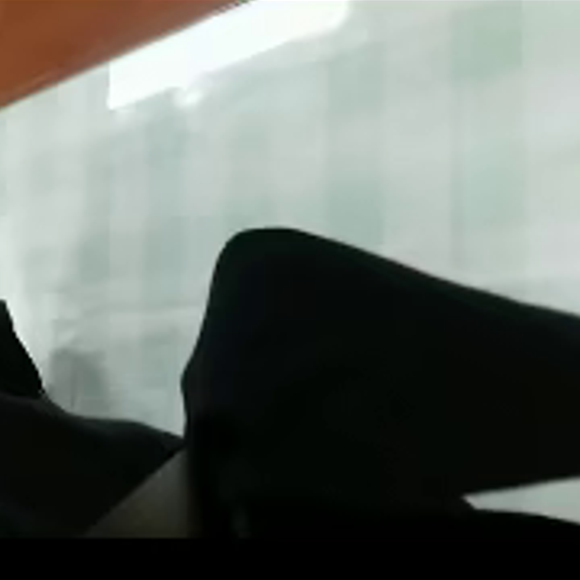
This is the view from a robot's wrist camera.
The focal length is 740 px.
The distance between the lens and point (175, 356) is 465mm.
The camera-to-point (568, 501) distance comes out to 336mm.
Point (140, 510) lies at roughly 139mm from the camera.
